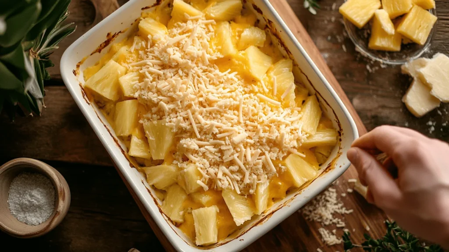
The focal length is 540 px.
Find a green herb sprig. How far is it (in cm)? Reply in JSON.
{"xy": [391, 241], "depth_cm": 58.0}
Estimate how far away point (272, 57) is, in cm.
61.7
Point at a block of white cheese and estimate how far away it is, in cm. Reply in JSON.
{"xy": [419, 99], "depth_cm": 66.0}
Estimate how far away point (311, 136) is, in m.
0.584
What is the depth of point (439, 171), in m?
0.440
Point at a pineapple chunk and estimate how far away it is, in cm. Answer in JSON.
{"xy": [283, 81], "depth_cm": 58.8}
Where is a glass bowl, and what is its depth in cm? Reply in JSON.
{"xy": [383, 55], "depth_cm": 67.7}
